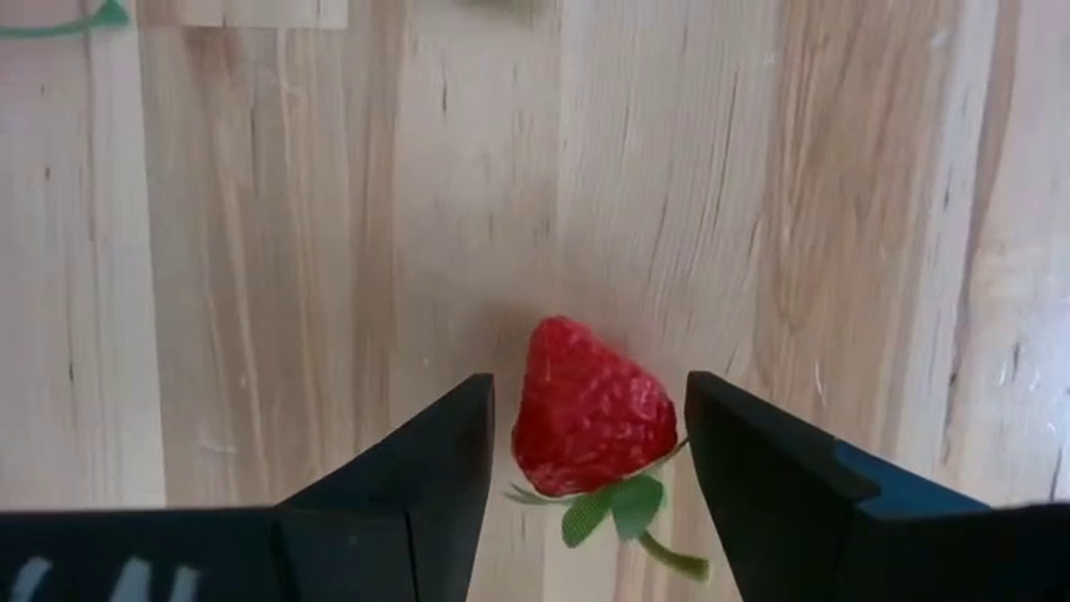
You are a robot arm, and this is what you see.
Prompt: Let me know the depth of the red strawberry.
Options: 8.7 inches | 2.4 inches | 5.6 inches | 3.7 inches
Response: 3.7 inches

Prompt: Any idea how wide the red strawberry is?
Response: 1.1 inches

